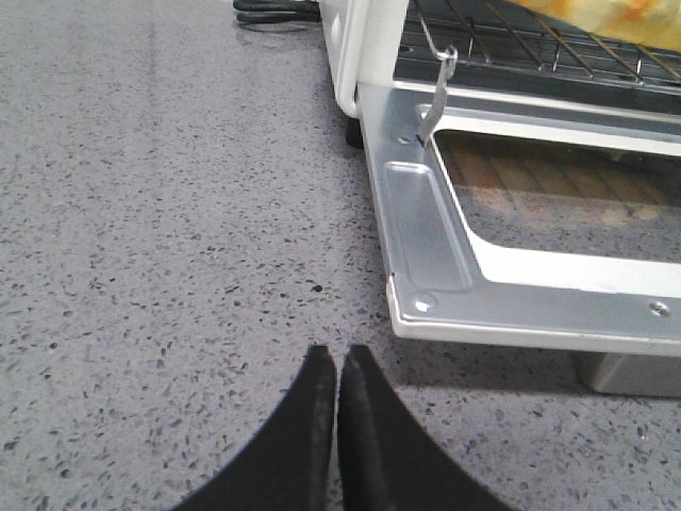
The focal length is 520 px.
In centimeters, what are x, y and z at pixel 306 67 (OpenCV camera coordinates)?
(-2.6, -12.7, 40.0)

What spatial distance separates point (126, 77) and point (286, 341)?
247mm

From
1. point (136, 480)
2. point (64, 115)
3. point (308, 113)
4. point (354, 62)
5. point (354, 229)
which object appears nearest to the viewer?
point (136, 480)

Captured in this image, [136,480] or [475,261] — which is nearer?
[136,480]

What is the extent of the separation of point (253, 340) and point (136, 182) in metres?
0.112

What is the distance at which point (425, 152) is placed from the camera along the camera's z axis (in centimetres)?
21.9

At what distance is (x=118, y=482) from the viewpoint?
0.444ft

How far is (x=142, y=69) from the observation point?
0.357 m

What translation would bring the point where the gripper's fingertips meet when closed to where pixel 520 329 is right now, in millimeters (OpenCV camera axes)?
(50, -7, 30)

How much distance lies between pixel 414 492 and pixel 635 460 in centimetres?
12.7

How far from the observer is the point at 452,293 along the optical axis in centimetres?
15.4

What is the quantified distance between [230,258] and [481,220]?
12.0cm

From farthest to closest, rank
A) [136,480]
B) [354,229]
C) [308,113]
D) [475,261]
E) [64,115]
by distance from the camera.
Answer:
[308,113], [64,115], [354,229], [475,261], [136,480]

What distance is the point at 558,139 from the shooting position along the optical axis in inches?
10.26

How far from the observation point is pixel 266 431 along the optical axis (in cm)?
7.8

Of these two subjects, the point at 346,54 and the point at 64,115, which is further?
the point at 64,115

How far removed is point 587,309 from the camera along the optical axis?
0.157 meters

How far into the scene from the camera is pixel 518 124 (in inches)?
10.39

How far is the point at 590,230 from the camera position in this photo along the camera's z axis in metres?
0.253

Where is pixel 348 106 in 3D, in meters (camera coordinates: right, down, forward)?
(0.004, -0.065, 0.269)

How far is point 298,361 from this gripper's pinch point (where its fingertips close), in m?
0.058

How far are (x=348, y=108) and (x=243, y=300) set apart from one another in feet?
0.408

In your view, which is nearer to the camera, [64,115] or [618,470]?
[618,470]

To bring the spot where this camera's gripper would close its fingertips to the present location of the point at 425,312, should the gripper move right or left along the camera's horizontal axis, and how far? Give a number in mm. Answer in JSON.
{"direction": "right", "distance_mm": 24}

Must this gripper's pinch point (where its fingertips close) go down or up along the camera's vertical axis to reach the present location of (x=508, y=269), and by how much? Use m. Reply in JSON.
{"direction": "up", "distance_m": 0.022}

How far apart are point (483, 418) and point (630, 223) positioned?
15.4 cm

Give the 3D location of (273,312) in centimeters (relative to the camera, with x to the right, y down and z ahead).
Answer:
(-2.4, 2.8, 18.8)
